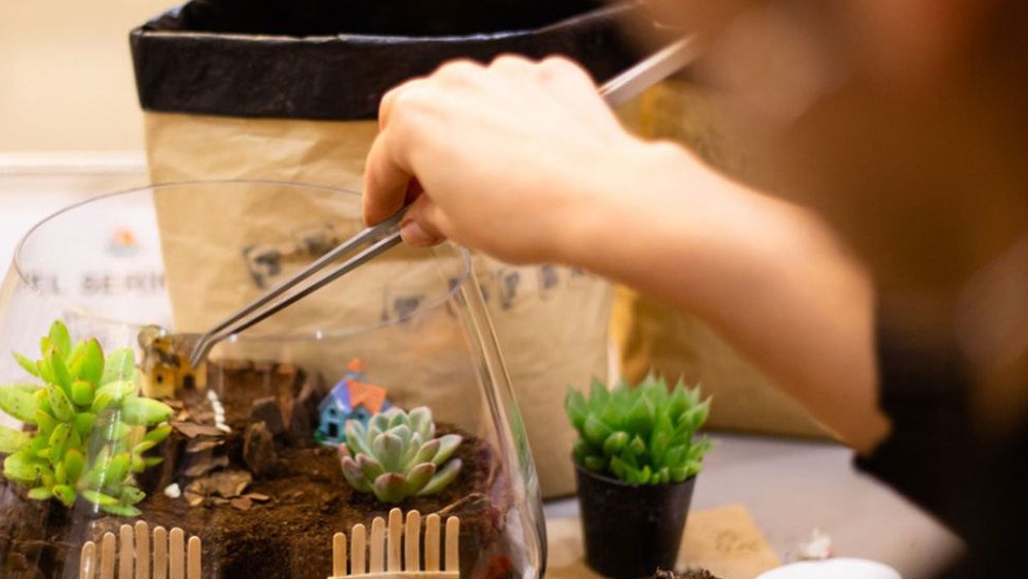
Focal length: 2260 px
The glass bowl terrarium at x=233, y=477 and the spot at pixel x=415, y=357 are 3.6 in apart.
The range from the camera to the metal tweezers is 37.1 in.
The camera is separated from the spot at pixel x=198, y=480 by 35.7 in.
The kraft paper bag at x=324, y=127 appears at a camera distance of 42.0 in.
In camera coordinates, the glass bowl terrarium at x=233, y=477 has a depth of 36.3 in.
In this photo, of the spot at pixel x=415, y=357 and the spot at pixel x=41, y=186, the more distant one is the spot at pixel x=41, y=186.
